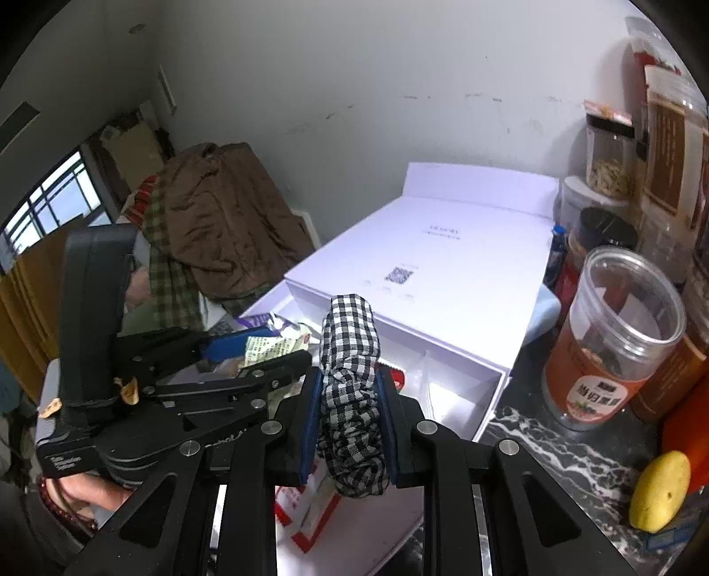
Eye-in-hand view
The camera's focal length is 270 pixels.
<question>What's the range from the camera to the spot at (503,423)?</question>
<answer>about 6.6 in</answer>
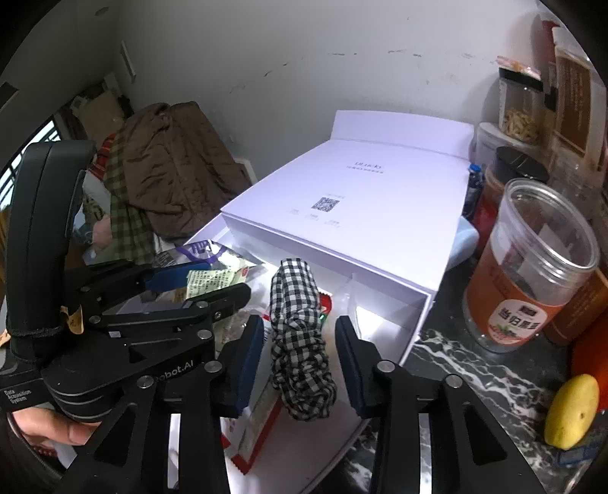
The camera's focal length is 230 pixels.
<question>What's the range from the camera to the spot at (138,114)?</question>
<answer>about 19.5 in</answer>
